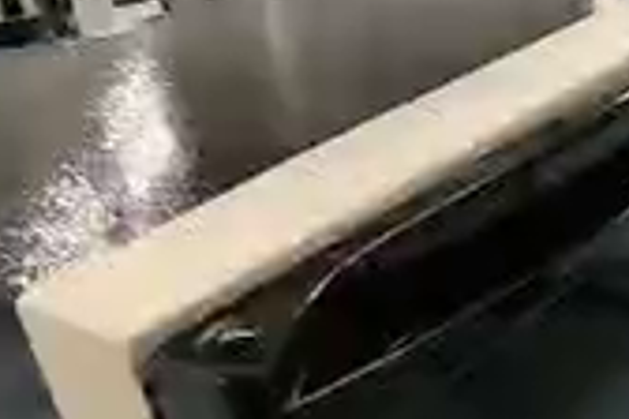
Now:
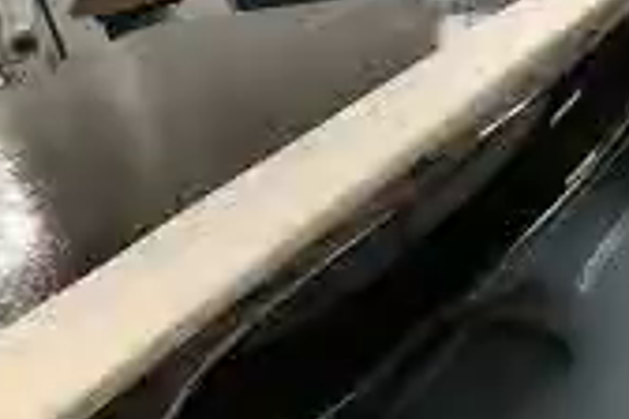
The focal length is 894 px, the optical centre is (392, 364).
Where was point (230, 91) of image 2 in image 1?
[383, 36]
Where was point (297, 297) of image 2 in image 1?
[423, 225]
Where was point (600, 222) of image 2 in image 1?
out of view
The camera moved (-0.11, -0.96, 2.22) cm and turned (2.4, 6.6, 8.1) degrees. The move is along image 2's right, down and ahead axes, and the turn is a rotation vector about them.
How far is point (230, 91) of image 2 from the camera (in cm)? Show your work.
Same point in image 1: (383, 36)
Lens distortion: small
Corrected for the turn = (383, 36) rotated by (-2.4, -6.6, -8.1) degrees = (237, 86)
Parallax in x = 237 - 230 = 7 px, too small to triangulate
Estimated depth ~ 39.8 cm
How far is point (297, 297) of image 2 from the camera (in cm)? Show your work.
Same point in image 1: (423, 225)
Lens distortion: small
Corrected for the turn = (423, 225) rotated by (-2.4, -6.6, -8.1) degrees = (303, 267)
Parallax in y = 267 - 297 = -30 px
Pixels from centre = 267 - 364 = -97 px
Depth = (focal length * move down - pixels from centre * move ahead) / parallax = (894 * (-0.96) - (-97) * 2.22) / (-30) = (-858.24 - (-215.34)) / (-30) = -642.9 / (-30) = 21.4 cm
